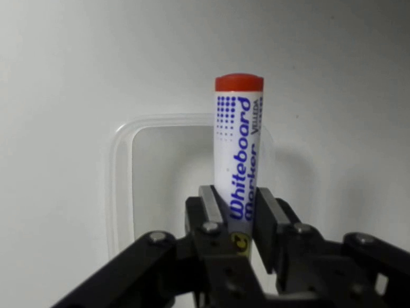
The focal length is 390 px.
Q1. What's the depth of the white whiteboard marker at x=236, y=152 in this frame? Use a full sentence.
A1. The distance between the camera and the white whiteboard marker at x=236, y=152 comes out to 6.2 inches.

Q2. how wide the white whiteboard marker at x=236, y=152 is? Use a full sentence.
A2. The white whiteboard marker at x=236, y=152 is roughly 0.7 inches across.

Q3. How long is the white whiteboard marker at x=236, y=152, as best you can tell? Use a full sentence.
A3. Taking its longest dimension, the white whiteboard marker at x=236, y=152 measures about 2.6 inches.

